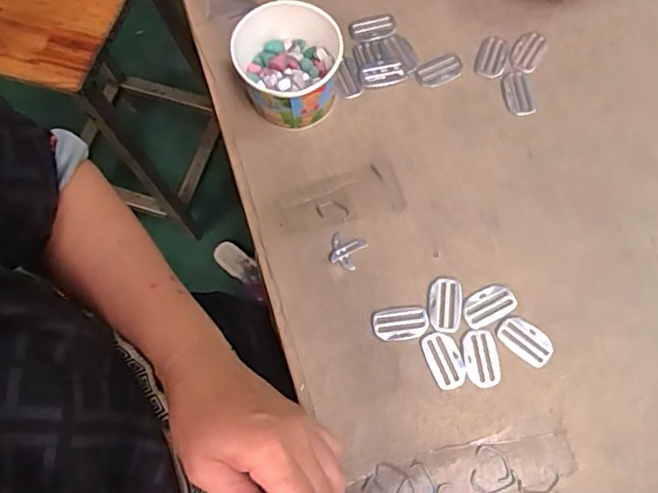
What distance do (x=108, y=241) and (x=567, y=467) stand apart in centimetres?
37.7

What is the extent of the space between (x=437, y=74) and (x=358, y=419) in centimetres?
32.9

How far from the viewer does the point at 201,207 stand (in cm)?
136.8

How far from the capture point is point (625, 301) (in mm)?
473

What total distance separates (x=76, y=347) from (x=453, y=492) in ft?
0.969

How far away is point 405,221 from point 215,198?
3.028ft

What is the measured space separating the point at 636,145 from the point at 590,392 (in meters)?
0.229

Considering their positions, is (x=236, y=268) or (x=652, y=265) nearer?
(x=652, y=265)

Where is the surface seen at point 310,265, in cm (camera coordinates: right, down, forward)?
(-1.6, 1.7, 49.1)

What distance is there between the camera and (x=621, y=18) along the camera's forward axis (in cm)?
55.8

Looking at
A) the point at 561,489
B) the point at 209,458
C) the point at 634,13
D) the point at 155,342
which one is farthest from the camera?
the point at 634,13

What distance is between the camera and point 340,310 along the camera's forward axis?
0.477 meters

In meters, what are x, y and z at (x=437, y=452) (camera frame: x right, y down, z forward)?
(0.085, 0.161, 0.442)

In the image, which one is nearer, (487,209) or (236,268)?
(487,209)

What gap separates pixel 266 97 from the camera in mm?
471

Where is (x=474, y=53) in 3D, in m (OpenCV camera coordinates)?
(0.141, -0.188, 0.549)

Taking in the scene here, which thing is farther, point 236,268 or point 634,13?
point 236,268

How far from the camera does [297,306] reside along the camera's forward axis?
47.9 centimetres

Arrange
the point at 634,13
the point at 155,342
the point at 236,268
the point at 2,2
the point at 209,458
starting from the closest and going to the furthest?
the point at 209,458 → the point at 155,342 → the point at 634,13 → the point at 2,2 → the point at 236,268

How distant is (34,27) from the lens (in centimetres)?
79.3

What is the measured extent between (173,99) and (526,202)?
1.035m

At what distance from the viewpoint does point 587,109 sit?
52.5 cm

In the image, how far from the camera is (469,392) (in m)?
0.454
